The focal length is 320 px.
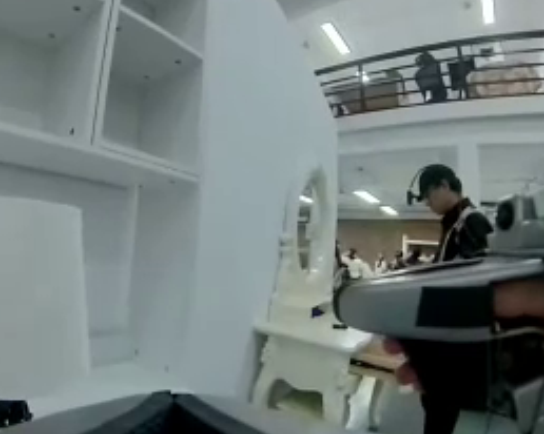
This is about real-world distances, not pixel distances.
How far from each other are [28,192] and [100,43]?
1.234 feet

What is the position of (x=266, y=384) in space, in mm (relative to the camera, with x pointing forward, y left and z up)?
(1456, -8, -807)

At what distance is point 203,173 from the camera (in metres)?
0.758

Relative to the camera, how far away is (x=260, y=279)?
1531 millimetres

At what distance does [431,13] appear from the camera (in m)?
4.515

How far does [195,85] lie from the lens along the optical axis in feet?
2.533

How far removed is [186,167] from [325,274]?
5.530 feet

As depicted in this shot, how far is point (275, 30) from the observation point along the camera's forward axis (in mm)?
1710

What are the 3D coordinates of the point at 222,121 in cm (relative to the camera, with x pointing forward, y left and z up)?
(123.1, 18.2, 38.0)

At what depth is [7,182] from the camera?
1.776ft

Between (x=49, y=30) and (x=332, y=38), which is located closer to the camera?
(x=49, y=30)

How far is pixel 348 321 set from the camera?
171 mm

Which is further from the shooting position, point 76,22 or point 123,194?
point 123,194

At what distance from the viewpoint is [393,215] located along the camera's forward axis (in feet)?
18.300

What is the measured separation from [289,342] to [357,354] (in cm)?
30.0

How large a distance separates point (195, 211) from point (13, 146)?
16.66 inches

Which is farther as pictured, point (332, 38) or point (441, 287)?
point (332, 38)

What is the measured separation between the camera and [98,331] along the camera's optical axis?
73.9 centimetres

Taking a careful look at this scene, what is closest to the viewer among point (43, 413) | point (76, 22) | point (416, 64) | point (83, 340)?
point (83, 340)

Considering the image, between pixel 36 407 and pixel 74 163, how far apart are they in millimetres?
514

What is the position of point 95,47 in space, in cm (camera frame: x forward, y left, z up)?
(50.6, 31.2, 33.5)

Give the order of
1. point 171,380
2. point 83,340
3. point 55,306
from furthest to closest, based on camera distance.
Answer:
point 171,380, point 83,340, point 55,306

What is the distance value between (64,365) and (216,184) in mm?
1002
